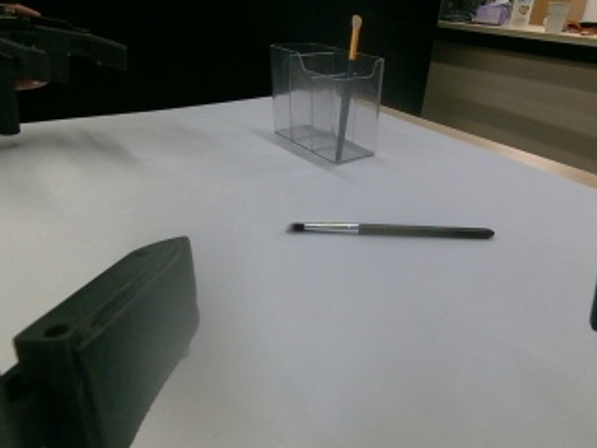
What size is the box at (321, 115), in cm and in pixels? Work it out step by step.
Physical size ≈ 12.0 cm
Edges: (318, 154), (328, 48)
Size in pixels = √((328 - 318)² + (154 - 48)²) = 106 px
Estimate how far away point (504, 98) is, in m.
1.537
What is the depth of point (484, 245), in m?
0.296
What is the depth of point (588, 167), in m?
1.406
